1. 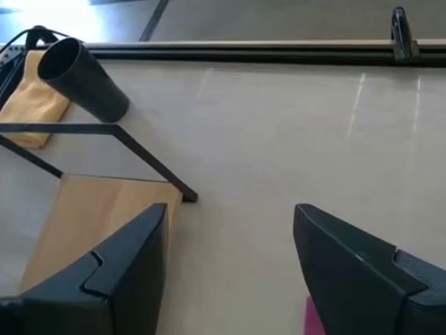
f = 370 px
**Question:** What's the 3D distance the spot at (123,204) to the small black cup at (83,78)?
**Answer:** 19.0 cm.

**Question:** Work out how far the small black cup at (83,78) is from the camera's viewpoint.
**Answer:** 49.9 cm.

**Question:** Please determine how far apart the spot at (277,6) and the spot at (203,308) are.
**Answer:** 176.5 cm.

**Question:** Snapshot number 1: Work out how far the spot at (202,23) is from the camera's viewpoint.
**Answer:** 200.0 cm.

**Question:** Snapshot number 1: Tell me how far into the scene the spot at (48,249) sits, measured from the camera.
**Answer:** 46.6 cm.

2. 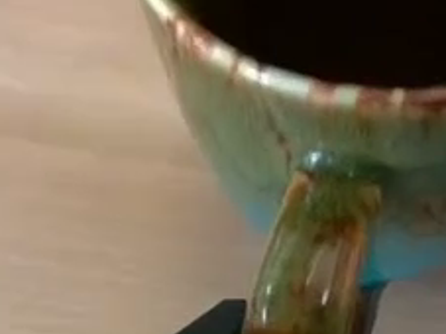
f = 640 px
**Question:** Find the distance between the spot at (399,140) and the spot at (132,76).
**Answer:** 19.6 cm.

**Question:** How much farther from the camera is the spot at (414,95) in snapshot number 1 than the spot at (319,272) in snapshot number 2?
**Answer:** 34.0 cm.

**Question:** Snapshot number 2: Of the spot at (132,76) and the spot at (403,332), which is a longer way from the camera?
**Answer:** The spot at (132,76).

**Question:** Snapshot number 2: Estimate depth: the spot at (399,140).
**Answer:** 9.0 cm.

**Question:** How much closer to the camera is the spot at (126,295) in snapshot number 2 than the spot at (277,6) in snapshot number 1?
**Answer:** 162.8 cm.

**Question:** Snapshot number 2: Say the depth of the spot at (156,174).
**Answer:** 24.9 cm.

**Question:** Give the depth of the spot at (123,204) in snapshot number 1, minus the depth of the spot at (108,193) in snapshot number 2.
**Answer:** 19.9 cm.

